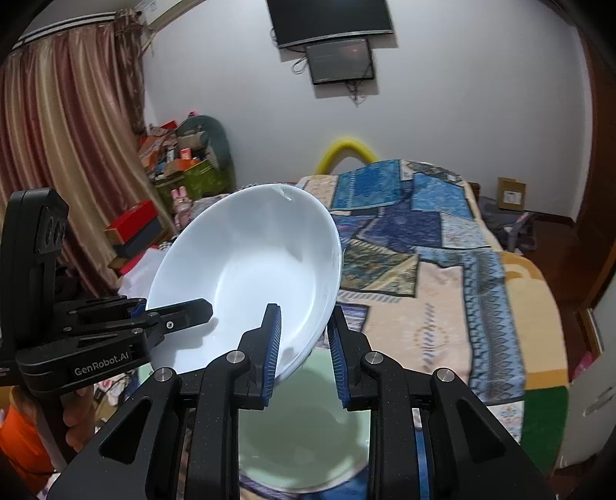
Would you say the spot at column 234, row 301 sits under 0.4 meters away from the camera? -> Yes.
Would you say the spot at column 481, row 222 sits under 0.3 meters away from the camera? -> No.
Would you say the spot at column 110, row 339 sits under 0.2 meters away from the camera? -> Yes.
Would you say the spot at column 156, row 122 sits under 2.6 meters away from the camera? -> Yes.
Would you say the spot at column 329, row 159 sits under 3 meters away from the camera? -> Yes.
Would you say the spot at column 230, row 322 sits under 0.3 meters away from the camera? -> Yes.
